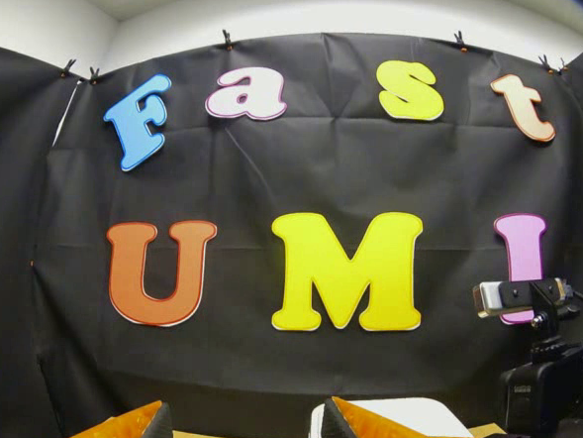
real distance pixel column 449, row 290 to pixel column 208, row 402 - 29.3 inches
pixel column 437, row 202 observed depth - 33.1 inches
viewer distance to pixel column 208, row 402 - 27.8 inches
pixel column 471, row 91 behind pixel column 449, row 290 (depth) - 8.5 inches
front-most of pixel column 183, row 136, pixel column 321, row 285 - pixel column 321, row 285
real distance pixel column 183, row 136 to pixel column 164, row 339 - 26.9 inches
